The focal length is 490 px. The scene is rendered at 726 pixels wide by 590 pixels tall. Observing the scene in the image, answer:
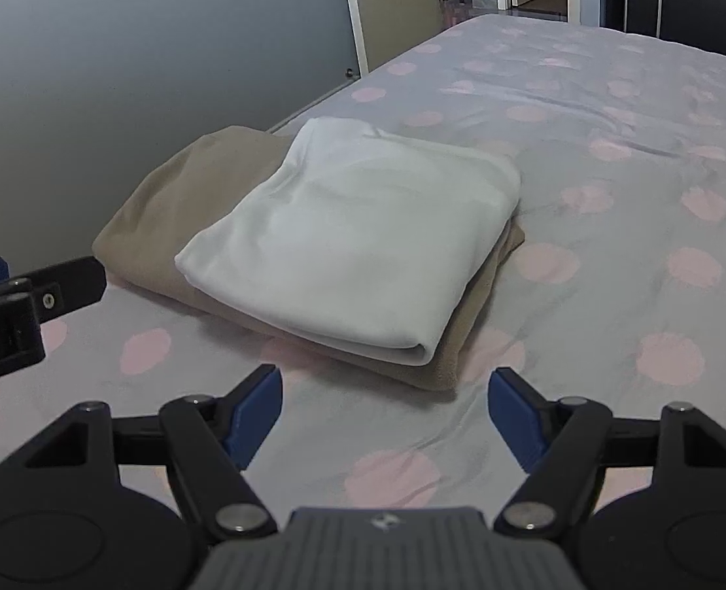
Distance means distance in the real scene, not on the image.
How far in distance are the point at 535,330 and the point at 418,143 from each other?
0.921ft

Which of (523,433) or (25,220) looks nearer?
(523,433)

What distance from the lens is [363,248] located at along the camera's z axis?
47.3cm

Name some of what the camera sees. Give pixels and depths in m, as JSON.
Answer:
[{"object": "folded white garment", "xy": [357, 237], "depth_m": 0.483}, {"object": "bed", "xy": [691, 185], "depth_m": 0.587}, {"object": "folded beige garment", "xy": [180, 211], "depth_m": 0.610}]

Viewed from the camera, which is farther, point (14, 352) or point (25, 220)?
point (25, 220)

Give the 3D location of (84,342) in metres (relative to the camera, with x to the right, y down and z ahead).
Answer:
(-0.365, 0.067, 0.568)

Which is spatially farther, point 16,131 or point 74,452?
point 16,131

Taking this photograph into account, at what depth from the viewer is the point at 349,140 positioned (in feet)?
1.956

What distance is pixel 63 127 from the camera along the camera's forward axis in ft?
4.072

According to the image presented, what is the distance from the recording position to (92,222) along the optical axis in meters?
1.458

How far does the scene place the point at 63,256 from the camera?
1.412 meters

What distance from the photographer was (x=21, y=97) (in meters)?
1.091

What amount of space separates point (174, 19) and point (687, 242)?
1.587 meters

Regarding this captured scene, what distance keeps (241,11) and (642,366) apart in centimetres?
171.4

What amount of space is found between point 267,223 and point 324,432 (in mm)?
228

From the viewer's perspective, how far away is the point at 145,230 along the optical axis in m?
0.622

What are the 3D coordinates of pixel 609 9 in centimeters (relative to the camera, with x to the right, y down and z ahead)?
(115.9, -133.8, 181.2)

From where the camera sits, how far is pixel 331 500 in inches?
14.91
